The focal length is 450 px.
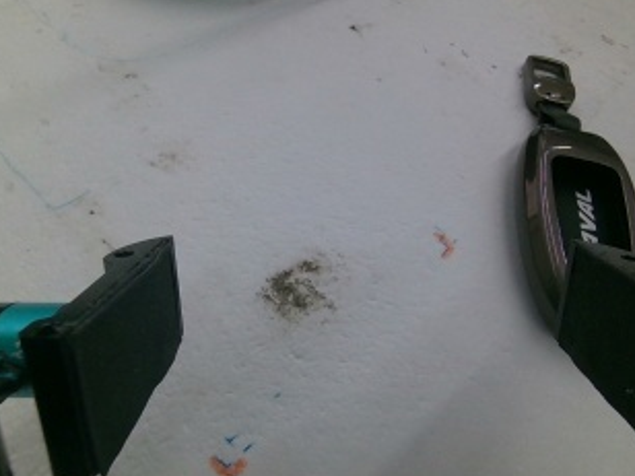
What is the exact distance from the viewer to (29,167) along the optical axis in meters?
0.166

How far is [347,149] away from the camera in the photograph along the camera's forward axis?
185 millimetres

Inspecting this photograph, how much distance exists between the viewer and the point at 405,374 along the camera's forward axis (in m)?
0.133

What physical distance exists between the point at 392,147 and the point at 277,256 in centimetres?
7.2

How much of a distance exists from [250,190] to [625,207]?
13.4cm

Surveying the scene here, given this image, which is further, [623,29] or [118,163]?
[623,29]

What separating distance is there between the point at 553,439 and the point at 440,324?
0.044m

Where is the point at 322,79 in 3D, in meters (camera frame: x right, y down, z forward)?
(0.002, -0.074, 0.210)

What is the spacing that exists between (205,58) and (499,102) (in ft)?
0.464

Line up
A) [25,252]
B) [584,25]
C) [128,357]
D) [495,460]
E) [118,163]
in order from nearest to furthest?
[128,357]
[495,460]
[25,252]
[118,163]
[584,25]

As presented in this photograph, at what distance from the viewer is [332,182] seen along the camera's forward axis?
0.570 ft

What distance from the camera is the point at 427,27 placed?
0.244m

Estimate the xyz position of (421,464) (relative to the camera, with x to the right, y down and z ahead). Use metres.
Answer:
(0.028, 0.061, 0.120)

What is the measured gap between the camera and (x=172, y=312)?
9.3 cm

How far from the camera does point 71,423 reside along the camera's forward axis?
61 mm

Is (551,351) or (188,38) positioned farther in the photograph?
(188,38)

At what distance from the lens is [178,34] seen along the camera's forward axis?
0.221 m
